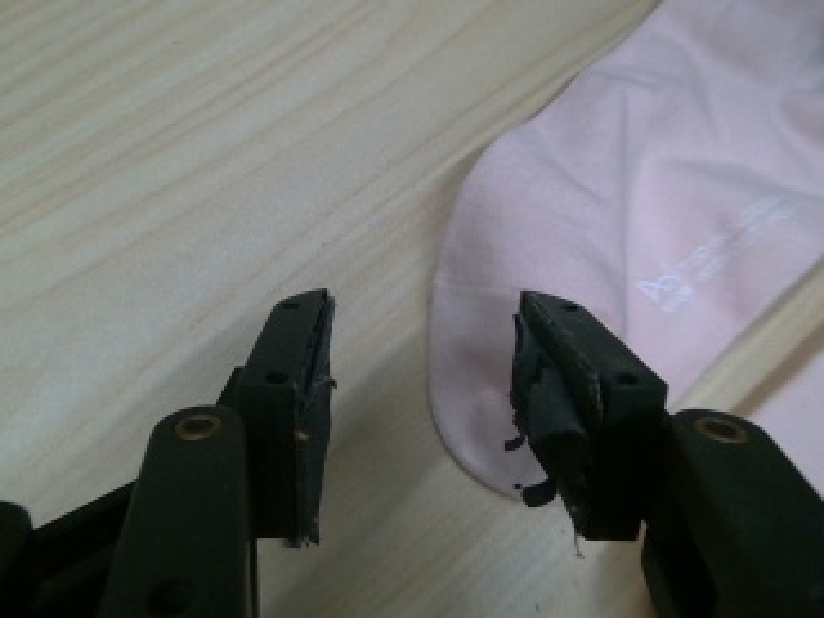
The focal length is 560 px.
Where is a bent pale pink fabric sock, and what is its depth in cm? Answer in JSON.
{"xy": [722, 148], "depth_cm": 15.2}
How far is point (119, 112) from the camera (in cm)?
13.9
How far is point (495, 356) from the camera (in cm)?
12.8
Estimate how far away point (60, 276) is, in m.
0.125
